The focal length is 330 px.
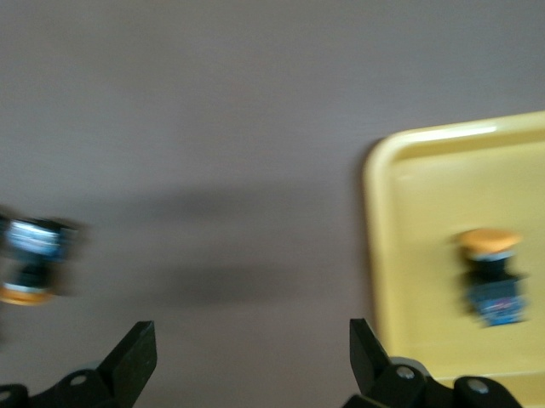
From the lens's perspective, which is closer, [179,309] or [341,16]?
[341,16]

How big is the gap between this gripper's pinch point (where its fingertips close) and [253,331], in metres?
0.175

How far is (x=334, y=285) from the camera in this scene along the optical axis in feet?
1.030

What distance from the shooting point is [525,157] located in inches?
11.41

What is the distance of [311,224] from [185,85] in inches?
6.89

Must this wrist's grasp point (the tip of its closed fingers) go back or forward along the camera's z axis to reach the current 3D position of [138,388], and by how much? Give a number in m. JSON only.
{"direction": "back", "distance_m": 0.034}

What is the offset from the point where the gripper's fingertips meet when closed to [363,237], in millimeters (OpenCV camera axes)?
(93, -30, 143)

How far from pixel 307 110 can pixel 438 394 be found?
0.247 meters

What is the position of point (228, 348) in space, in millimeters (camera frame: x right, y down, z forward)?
(-46, 144, 330)

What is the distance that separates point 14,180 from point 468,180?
43.8 centimetres

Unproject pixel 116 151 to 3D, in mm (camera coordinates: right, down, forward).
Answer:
(-153, -52, 317)

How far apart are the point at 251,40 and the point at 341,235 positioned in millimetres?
197

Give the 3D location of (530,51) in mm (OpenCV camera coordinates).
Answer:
(218, -132, 280)

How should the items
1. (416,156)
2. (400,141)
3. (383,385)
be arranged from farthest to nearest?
1. (416,156)
2. (400,141)
3. (383,385)

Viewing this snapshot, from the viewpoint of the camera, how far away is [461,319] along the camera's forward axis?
30.9 cm

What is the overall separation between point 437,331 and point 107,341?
0.330 metres

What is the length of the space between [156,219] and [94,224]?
65mm

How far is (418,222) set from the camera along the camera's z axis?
30.3 cm

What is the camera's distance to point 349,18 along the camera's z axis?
288 mm

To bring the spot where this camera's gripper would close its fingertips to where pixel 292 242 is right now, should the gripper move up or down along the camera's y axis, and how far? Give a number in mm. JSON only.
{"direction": "up", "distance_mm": 24}

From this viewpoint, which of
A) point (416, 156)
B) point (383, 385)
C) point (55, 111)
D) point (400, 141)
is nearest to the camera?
point (383, 385)

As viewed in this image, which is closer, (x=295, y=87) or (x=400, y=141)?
(x=400, y=141)

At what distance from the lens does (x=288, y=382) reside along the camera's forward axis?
32.8 centimetres

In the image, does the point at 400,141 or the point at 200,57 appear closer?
the point at 400,141

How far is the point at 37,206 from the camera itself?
330 mm

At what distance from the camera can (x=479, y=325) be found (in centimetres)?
30.9

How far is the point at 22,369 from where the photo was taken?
1.149 feet
